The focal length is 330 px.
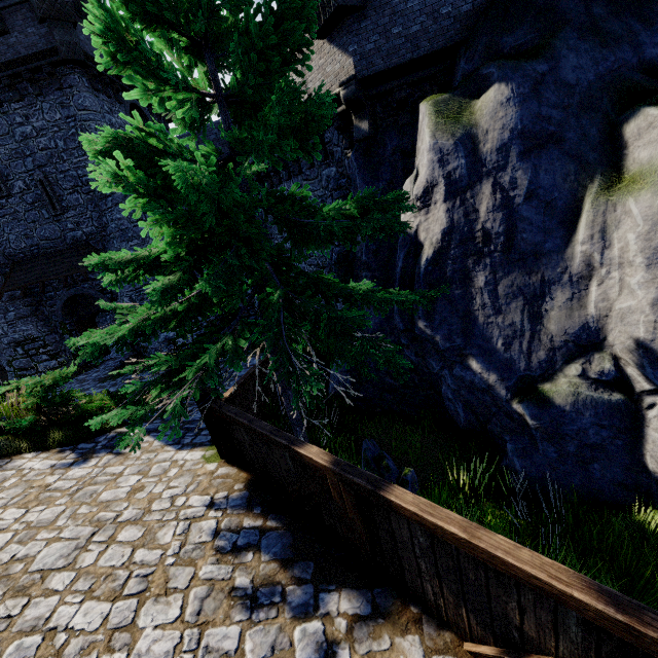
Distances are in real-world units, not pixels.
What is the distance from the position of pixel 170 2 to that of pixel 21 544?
753cm

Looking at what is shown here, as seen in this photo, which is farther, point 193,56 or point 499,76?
point 499,76

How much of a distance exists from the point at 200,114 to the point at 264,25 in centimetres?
193

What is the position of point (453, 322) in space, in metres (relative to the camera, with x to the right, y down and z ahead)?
(2.54, -0.14, 6.69)

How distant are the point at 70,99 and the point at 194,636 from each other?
21.2 m

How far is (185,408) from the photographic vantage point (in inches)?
173

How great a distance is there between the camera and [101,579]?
3.87 metres

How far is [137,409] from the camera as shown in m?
4.45

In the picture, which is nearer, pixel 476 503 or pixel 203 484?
pixel 203 484

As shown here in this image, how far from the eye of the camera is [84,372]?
60.4ft

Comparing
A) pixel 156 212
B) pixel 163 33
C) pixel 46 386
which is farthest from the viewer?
pixel 46 386

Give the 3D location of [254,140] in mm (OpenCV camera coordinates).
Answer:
(-1076, -2724, 4750)

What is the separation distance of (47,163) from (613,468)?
23879mm

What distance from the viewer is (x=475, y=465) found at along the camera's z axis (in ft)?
22.6

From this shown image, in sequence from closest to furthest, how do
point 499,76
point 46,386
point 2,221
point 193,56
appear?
1. point 193,56
2. point 499,76
3. point 46,386
4. point 2,221

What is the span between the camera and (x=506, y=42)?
264 inches

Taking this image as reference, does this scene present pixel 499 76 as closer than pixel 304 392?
No

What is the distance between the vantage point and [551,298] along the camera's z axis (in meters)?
5.94

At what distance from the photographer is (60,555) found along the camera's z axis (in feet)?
13.7

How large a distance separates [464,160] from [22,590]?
30.7 ft

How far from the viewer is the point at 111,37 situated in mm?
3908

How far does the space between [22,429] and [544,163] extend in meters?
11.8

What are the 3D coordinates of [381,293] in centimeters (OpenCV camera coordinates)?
(98, -65, 606)
